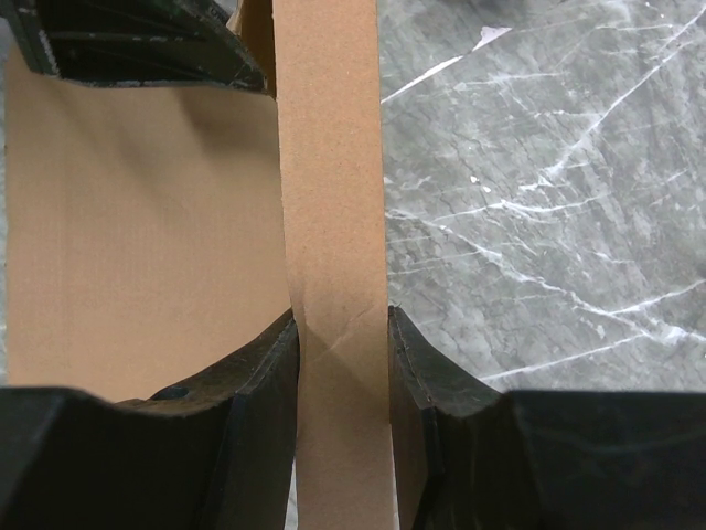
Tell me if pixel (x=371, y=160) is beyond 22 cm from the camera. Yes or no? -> No.
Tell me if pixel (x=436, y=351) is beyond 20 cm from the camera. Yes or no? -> No.
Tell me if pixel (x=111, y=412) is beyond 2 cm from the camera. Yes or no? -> Yes.
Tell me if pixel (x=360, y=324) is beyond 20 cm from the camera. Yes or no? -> No.
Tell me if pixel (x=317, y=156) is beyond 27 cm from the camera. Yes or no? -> No.
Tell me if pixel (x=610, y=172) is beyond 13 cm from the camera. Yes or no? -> Yes.
